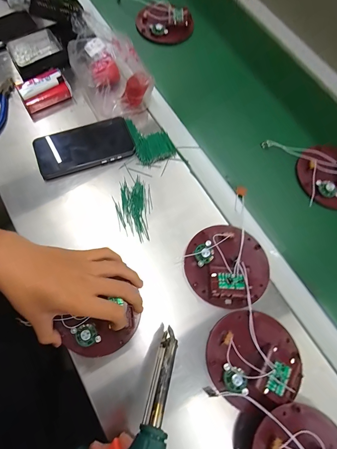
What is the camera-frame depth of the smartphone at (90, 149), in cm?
43.9
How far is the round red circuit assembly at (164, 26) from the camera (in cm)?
54.4
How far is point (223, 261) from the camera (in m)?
0.362
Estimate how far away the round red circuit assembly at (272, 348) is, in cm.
33.4
